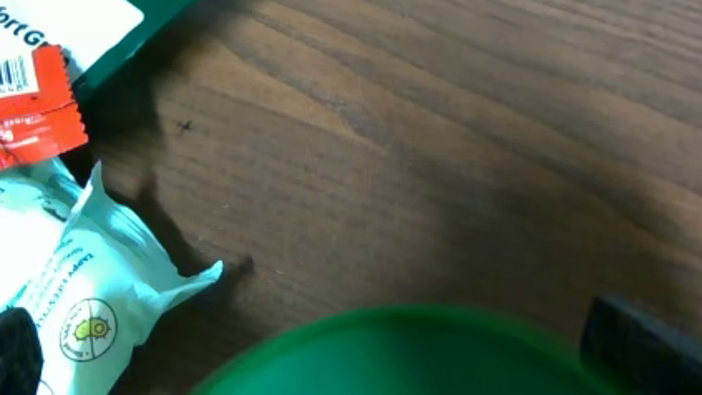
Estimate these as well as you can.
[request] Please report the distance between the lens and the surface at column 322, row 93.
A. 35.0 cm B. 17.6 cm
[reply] B.
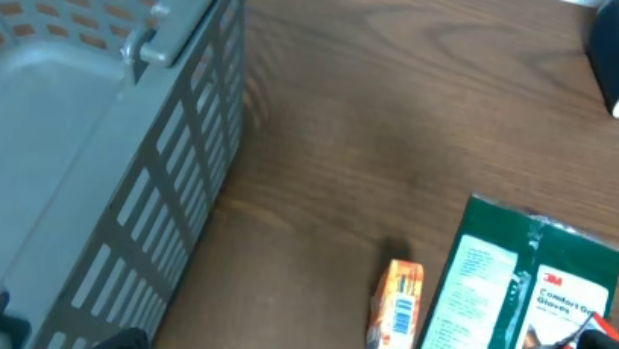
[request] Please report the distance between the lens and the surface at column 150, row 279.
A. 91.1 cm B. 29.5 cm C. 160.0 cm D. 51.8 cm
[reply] B.
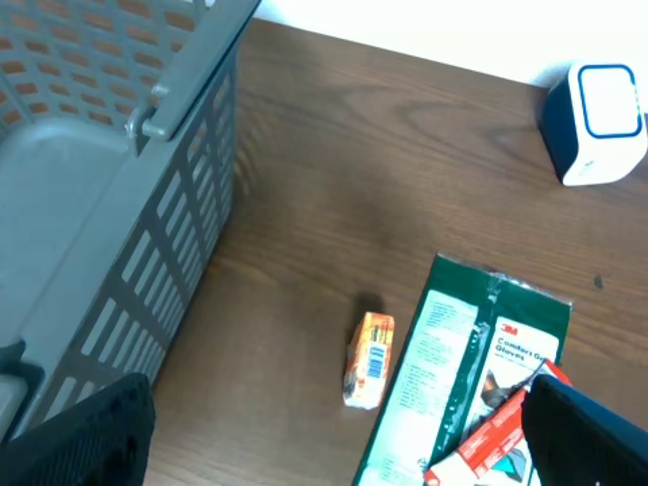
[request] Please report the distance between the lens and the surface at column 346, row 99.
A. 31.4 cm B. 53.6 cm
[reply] B.
